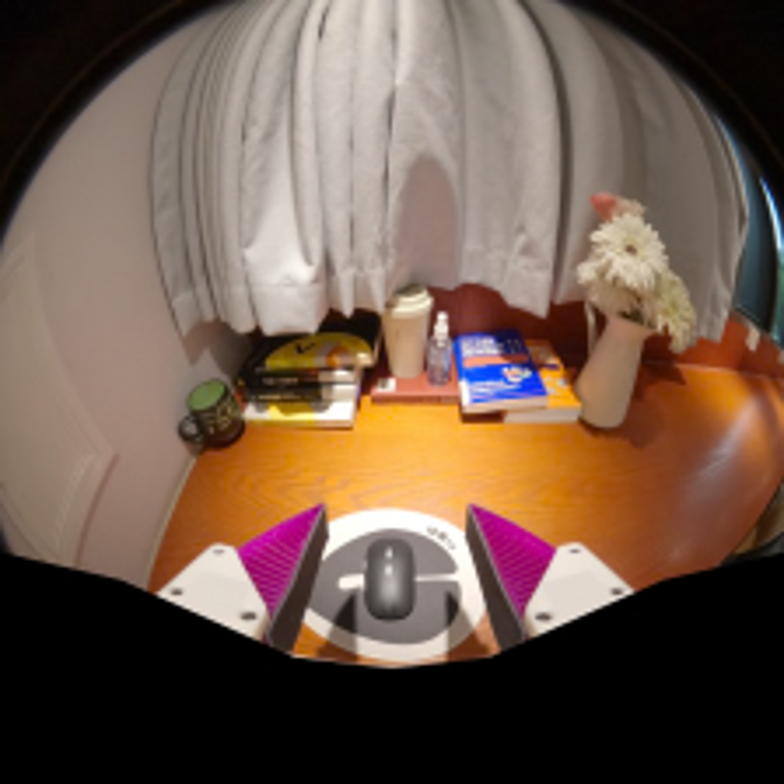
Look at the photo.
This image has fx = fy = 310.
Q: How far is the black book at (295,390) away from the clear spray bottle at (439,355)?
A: approx. 25.9 cm
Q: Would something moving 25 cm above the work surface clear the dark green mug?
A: yes
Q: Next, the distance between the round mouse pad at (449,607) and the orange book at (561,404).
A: approx. 37.5 cm
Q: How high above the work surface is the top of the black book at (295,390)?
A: approx. 5.6 cm
